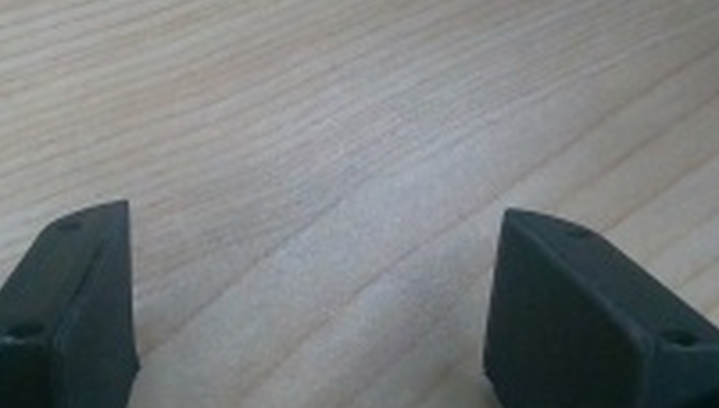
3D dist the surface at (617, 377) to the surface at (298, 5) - 9.8 centimetres
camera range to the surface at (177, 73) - 13.5 centimetres
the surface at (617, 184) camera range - 14.0 centimetres
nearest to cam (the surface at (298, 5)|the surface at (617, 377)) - the surface at (617, 377)
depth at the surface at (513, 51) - 15.3 centimetres
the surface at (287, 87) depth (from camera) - 13.8 centimetres
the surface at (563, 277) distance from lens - 8.5 centimetres
